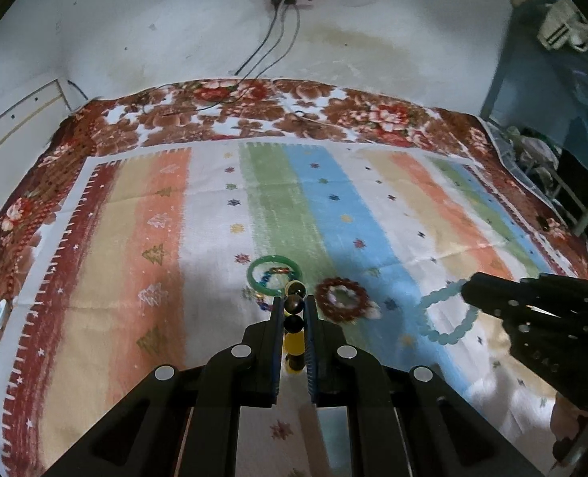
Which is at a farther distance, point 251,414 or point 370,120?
point 370,120

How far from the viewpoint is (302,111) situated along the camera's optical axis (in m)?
0.763

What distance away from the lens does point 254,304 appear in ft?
0.977

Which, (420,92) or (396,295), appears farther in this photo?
(420,92)

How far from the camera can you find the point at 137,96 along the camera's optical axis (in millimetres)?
681

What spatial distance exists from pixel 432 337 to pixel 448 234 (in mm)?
257

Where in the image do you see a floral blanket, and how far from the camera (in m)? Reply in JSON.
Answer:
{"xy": [248, 113], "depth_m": 0.699}

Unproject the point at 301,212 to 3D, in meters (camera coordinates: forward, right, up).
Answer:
(0.430, 0.014, 0.045)

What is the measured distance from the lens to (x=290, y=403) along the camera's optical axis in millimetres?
218

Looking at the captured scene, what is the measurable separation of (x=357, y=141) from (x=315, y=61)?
0.428 metres

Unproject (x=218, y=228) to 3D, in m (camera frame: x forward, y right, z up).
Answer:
(0.376, -0.118, 0.016)

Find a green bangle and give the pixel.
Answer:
(274, 275)

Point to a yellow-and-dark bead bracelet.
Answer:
[293, 333]

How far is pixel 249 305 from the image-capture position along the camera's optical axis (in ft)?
0.971

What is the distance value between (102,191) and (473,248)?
812mm

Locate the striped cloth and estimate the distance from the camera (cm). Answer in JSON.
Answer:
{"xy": [369, 229], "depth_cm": 42.4}

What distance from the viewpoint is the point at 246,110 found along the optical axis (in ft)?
2.331

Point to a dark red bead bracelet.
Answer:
[343, 299]

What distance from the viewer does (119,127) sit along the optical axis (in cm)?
56.5

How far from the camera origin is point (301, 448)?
18.3 centimetres

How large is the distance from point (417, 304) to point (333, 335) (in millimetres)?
300
